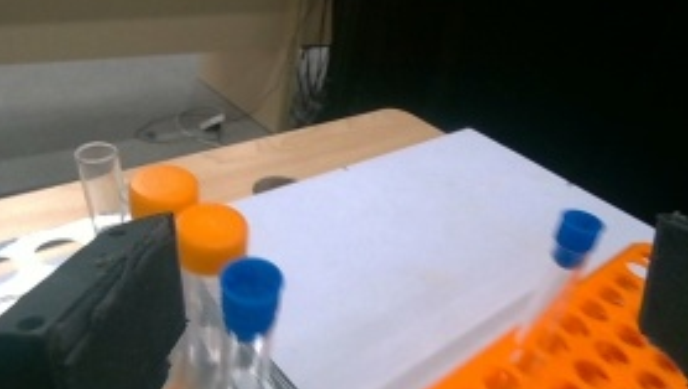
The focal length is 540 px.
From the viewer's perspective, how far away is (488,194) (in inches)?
18.72

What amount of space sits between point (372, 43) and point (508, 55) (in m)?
0.366

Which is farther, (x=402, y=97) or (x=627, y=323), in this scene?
(x=402, y=97)

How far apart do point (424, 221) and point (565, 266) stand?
212 millimetres

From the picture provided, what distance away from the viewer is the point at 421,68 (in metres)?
1.428

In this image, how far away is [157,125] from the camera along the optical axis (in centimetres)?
191.2

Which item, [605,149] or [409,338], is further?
[605,149]

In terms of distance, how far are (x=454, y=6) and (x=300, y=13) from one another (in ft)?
1.968

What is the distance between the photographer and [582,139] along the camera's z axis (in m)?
1.134

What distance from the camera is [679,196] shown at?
3.306 ft

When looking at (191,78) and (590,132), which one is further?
(191,78)

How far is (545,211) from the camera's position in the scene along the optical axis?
46.6 centimetres

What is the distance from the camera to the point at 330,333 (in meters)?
0.300

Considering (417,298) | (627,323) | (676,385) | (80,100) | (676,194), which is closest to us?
(676,385)

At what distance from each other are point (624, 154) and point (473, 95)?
38.9 cm

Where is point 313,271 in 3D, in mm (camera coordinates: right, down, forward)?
(-20, 49, 343)

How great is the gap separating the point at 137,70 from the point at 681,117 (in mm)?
1984

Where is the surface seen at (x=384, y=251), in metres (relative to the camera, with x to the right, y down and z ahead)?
(0.029, 0.040, 0.375)

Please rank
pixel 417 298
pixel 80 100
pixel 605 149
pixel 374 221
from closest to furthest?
pixel 417 298, pixel 374 221, pixel 605 149, pixel 80 100

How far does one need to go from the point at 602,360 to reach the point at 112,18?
1.493 meters

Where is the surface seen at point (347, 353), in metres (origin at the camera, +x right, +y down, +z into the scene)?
(0.002, 0.087, 0.290)

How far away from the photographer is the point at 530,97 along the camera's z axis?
3.966 ft

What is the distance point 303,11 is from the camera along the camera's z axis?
69.08 inches
